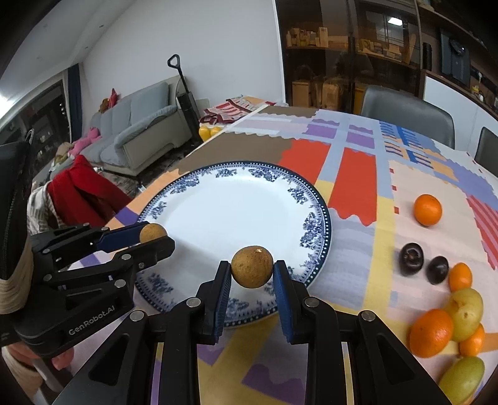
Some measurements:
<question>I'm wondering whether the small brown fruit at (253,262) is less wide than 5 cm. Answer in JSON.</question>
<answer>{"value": true}</answer>
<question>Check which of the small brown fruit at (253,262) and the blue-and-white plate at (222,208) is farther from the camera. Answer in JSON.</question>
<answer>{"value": "blue-and-white plate"}</answer>
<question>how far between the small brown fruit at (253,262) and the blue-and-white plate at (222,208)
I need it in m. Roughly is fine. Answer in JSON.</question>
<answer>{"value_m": 0.12}</answer>
